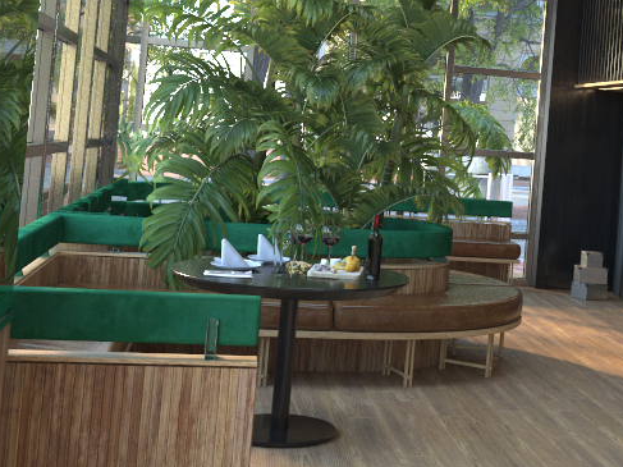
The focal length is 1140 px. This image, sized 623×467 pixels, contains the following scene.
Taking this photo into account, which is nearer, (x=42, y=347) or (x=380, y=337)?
(x=42, y=347)

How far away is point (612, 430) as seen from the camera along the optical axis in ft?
19.0

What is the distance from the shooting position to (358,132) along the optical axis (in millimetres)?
6902

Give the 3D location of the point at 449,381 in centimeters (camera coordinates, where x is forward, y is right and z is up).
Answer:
(679, 82, -87)

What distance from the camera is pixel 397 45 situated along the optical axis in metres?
7.54

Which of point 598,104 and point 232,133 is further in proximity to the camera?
point 598,104

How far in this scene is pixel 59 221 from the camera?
260 inches

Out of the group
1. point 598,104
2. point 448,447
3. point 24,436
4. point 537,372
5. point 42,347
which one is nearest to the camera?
point 24,436

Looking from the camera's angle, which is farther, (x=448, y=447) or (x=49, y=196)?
(x=49, y=196)

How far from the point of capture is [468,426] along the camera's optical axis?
578 cm

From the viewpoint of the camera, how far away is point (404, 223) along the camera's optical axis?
7.93 m

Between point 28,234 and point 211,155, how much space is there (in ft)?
5.33

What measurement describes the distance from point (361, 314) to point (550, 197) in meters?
5.21

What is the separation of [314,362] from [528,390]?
50.3 inches

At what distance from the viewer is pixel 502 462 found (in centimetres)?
517

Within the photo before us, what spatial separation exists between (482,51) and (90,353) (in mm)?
3818

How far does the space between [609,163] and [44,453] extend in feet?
27.0

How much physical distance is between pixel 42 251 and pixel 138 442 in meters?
2.35

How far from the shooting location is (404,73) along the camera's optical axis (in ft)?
24.4

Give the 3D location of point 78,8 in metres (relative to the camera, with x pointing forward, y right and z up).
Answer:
(6.75, -1.32, 1.30)

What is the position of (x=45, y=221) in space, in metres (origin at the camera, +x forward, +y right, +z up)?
(6.22, -1.34, 0.08)

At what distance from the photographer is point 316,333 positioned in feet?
21.1

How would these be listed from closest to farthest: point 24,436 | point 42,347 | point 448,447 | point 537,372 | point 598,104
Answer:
point 24,436 < point 42,347 < point 448,447 < point 537,372 < point 598,104
